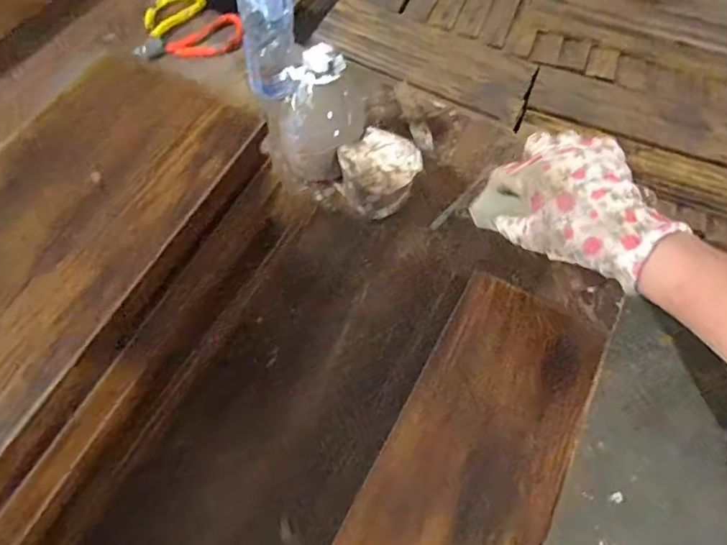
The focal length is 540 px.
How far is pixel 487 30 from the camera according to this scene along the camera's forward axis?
56.06 inches

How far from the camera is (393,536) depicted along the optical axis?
0.365 metres

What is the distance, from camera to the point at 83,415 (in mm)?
295

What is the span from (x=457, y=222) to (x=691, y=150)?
102.8 cm

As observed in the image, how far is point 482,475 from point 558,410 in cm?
7.5

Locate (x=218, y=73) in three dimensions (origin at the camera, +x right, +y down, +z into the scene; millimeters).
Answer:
(-182, -250, 682)

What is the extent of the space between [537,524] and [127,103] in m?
0.378

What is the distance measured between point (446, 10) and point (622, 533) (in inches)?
52.99

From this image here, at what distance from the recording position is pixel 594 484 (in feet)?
3.973

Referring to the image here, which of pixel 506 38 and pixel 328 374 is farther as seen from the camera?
pixel 506 38

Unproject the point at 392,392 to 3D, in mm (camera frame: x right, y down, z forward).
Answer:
(27, 114, 516)

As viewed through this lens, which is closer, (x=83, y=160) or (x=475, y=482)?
(x=83, y=160)

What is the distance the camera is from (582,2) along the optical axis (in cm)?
152.7

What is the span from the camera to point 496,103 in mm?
1390

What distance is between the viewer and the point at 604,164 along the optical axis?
0.393m

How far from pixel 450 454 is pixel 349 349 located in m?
0.159

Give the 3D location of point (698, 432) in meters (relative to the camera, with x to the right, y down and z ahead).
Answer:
(0.779, 0.372, 1.270)

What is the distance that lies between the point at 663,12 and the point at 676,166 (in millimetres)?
521

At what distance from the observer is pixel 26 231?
27.8 centimetres

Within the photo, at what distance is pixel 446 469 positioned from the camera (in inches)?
15.35

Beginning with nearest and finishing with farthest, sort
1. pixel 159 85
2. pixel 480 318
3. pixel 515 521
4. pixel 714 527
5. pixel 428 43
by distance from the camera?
1. pixel 159 85
2. pixel 515 521
3. pixel 480 318
4. pixel 714 527
5. pixel 428 43

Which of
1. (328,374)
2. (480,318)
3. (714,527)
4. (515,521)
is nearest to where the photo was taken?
(515,521)

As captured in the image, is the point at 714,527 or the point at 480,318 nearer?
the point at 480,318
